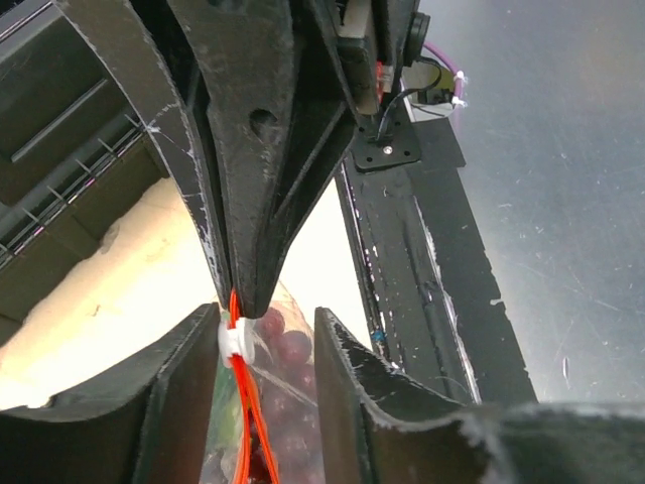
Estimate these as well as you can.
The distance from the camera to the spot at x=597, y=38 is 538 millimetres.
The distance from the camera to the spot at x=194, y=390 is 100 millimetres.
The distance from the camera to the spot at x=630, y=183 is 457 millimetres.
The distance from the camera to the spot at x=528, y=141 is 477 millimetres.
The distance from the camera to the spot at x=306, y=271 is 424 millimetres.
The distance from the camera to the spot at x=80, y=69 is 305 millimetres.
